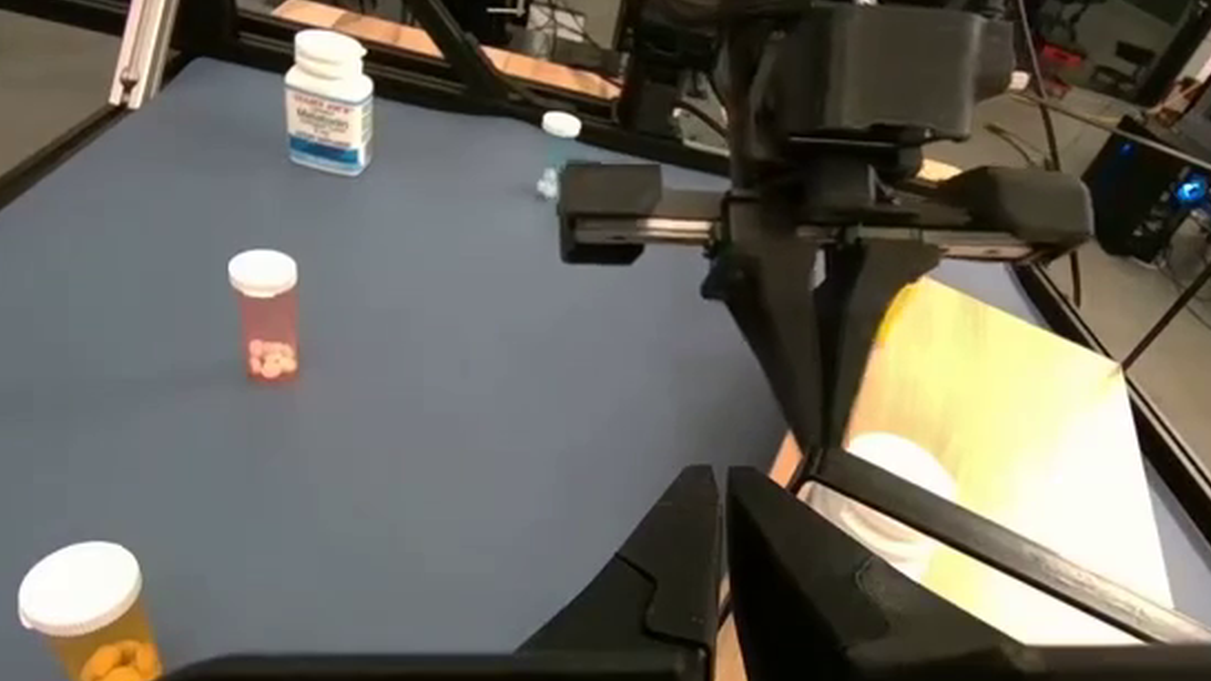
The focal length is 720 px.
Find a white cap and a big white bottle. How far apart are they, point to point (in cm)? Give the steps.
White cap: at (78, 595), depth ≈ 19.6 cm
Big white bottle: at (329, 85), depth ≈ 46.1 cm
Offset across the image ≈ 26.0 cm
Depth offset = 46.1 - 19.6 = 26.5 cm
Straight-line distance = √(offset across the image² + depth offset²) = √(26.0² + 26.5²) = 37.1 cm
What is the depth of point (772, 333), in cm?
23.7
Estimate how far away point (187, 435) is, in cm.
31.4
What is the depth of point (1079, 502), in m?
0.367
